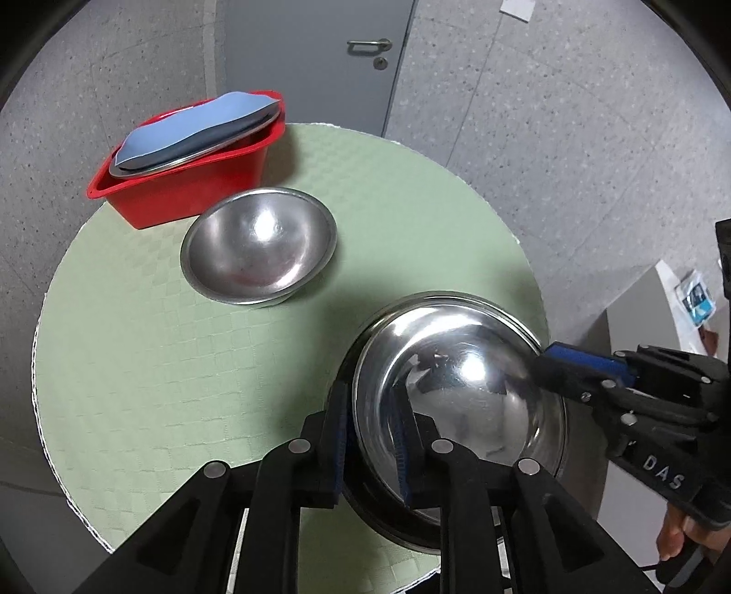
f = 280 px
the surface at (x=487, y=101) or the surface at (x=253, y=382) nearer camera	The surface at (x=253, y=382).
camera range to the surface at (x=455, y=360)	16.4 centimetres.
the surface at (x=219, y=181) camera distance	24.2 centimetres.
